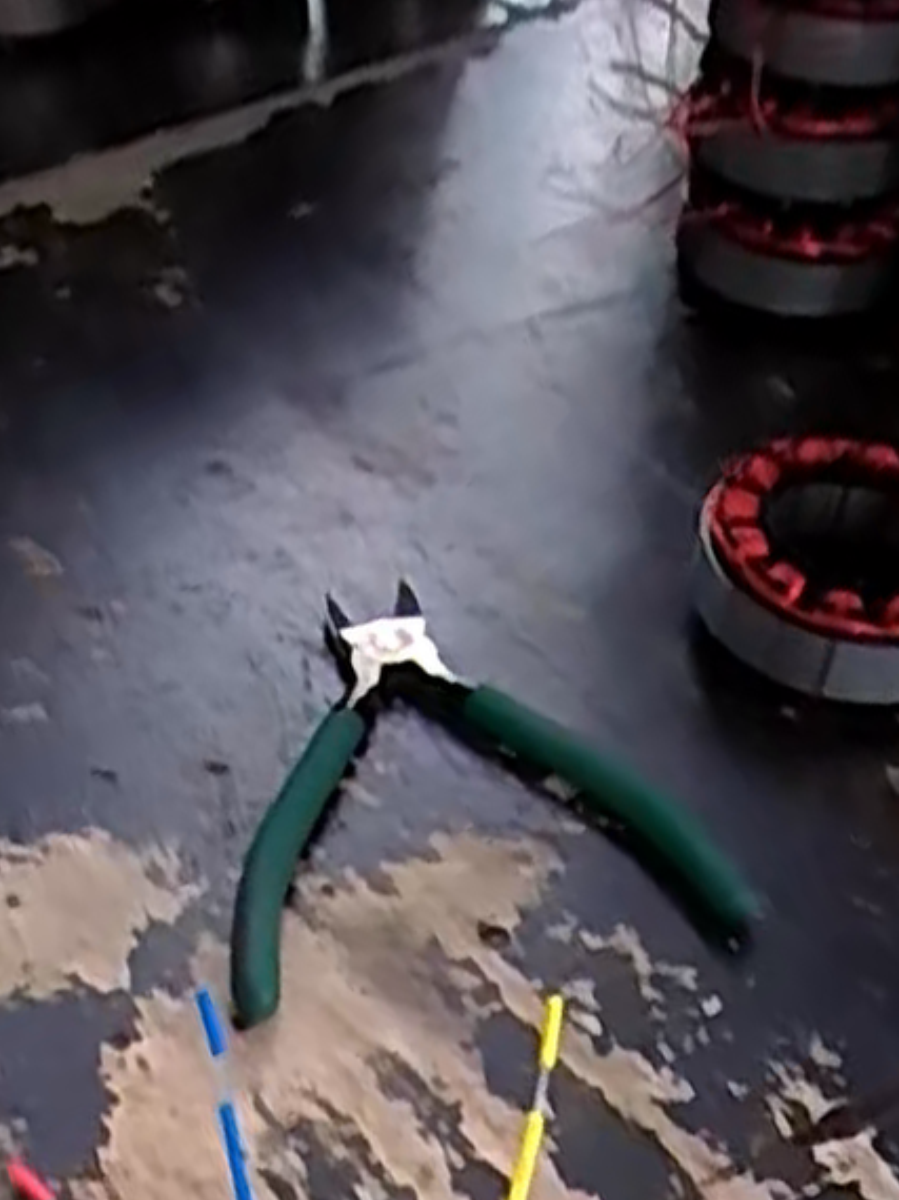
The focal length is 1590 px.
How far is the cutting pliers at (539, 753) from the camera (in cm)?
42.9
